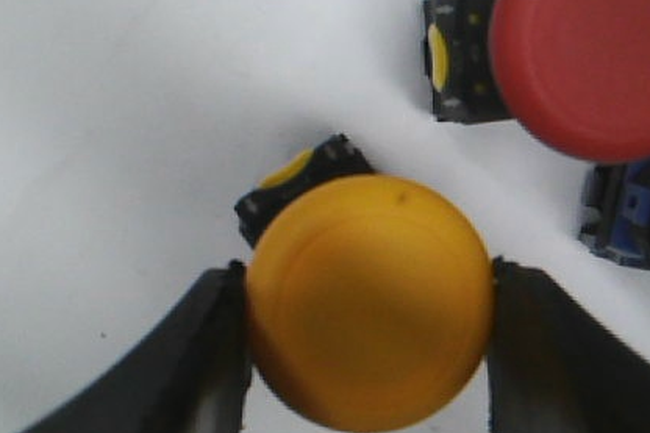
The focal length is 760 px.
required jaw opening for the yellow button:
37 millimetres
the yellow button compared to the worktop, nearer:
the yellow button
